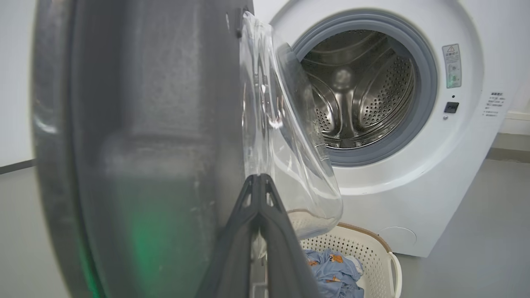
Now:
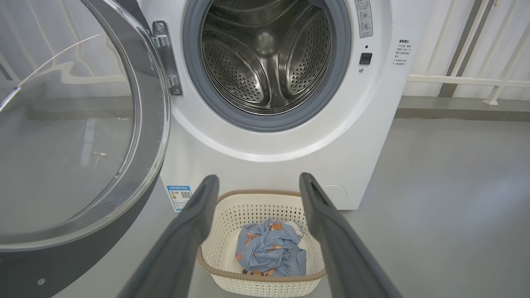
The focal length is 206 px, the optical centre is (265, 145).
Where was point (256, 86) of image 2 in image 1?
[328, 117]
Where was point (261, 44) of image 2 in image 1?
[338, 80]
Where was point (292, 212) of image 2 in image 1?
[353, 247]
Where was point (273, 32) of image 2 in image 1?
[351, 69]
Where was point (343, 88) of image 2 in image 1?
[424, 133]
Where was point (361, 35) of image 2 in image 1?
[448, 86]
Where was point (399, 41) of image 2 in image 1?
[491, 94]
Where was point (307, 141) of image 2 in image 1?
[379, 179]
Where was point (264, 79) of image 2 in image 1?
[337, 111]
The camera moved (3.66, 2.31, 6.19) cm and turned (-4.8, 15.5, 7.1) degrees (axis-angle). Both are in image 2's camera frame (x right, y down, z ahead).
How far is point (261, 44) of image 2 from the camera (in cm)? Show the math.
Match in image 1: (338, 80)
Lens distortion: small
With the camera's turn undone = (338, 80) rotated by (4.8, -15.5, -7.1) degrees = (272, 59)
Shift in y = 59 - 44 = 15 px
Pixels from centre = 59 - 145 = -86 px
Depth = (focal length * move down - pixels from centre * move ahead) / shift = (206 * 2.31 - (-86) * 6.19) / 15 = (475.86 - (-532.34)) / 15 = 1008.2 / 15 = 67.2 cm
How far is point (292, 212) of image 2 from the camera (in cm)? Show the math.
Match in image 1: (353, 247)
Lens distortion: small
With the camera's turn undone = (353, 247) rotated by (4.8, -15.5, -7.1) degrees = (300, 212)
Shift in x = 300 - 292 = 8 px, too small to triangulate
Depth by eye: about 56.1 cm
